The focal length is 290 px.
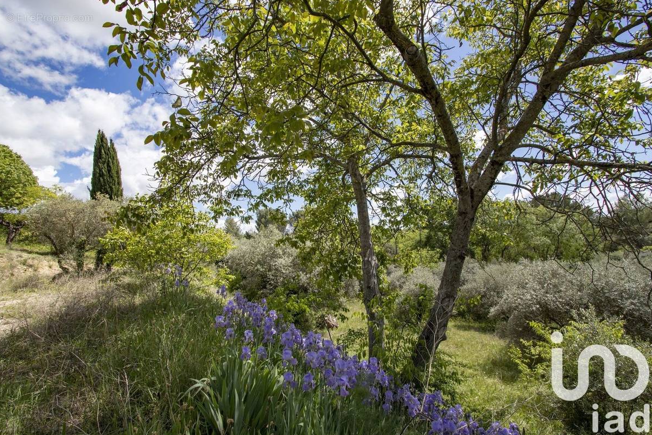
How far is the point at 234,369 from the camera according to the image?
2168mm

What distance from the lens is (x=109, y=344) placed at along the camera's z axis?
3056 mm

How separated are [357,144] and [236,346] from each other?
130 inches

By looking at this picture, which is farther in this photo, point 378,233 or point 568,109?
point 378,233

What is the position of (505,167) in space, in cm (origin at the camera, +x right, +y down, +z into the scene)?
(236, -66, 387)

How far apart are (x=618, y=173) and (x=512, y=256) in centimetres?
2027

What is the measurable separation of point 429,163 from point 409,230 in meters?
1.35

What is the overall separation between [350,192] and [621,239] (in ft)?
12.7

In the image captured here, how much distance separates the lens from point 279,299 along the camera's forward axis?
4455 mm

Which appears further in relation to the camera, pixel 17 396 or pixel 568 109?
pixel 568 109

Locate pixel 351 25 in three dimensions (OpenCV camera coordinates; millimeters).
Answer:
(265, -1989, 3045)

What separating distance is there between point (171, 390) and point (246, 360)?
660mm

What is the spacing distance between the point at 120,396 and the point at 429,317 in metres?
3.27

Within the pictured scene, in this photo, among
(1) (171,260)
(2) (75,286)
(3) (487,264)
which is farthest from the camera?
(3) (487,264)

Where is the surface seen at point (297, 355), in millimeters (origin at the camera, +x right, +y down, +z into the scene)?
(-275, 1359, 2881)

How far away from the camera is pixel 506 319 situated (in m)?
11.8

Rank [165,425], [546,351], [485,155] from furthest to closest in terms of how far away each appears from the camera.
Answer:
1. [546,351]
2. [485,155]
3. [165,425]

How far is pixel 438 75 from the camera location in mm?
4599

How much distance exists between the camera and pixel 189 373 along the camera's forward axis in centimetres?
249

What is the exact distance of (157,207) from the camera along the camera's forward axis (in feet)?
13.2

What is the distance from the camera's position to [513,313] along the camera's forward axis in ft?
30.4

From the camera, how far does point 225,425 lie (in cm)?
186

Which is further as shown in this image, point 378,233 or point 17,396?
point 378,233
